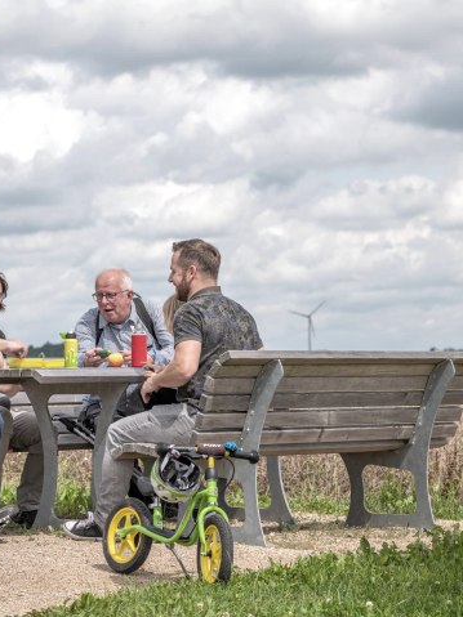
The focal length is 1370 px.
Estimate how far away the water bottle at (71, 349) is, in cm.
925.0
